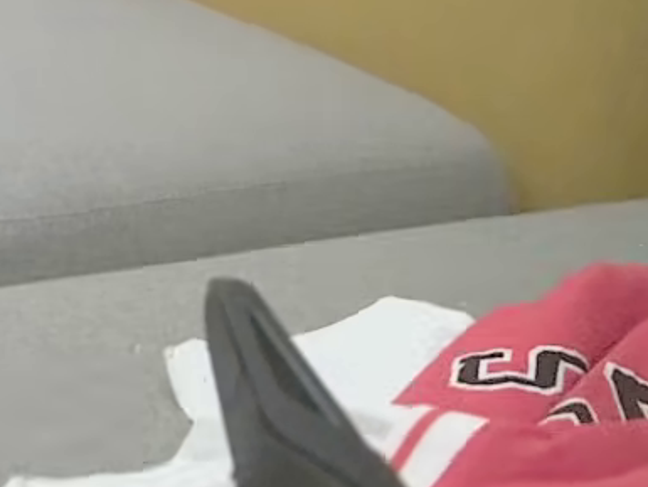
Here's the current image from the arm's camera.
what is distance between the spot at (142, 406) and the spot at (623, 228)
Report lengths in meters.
Close to 0.366 m.

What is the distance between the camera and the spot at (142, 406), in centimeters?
That's 29.9 cm.

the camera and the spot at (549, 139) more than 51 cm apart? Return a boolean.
true

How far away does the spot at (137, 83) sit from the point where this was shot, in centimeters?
It's about 71.2 cm away.

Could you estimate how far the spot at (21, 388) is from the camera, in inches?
Its depth is about 11.6 in.

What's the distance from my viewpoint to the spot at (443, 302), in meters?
0.420 m from the camera.

